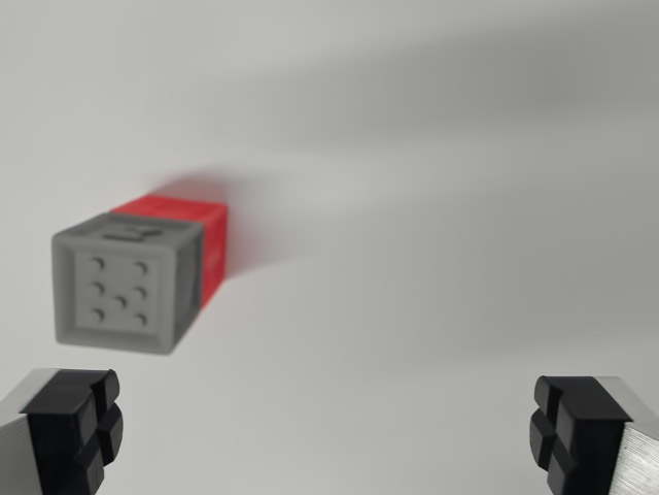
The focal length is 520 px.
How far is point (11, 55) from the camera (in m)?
0.319
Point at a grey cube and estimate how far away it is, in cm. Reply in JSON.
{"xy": [127, 270], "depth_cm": 24.3}
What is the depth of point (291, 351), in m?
0.364
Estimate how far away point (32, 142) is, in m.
0.332
